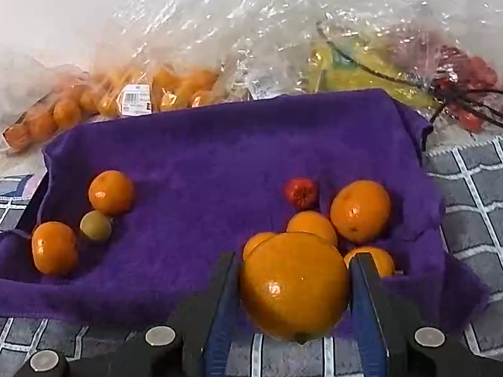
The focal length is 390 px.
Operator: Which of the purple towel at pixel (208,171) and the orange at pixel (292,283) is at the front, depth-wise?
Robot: The orange.
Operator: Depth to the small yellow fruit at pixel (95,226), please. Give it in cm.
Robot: 27.8 cm.
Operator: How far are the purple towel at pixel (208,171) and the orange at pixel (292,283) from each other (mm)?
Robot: 251 mm.
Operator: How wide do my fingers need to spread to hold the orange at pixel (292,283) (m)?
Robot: 0.032 m.
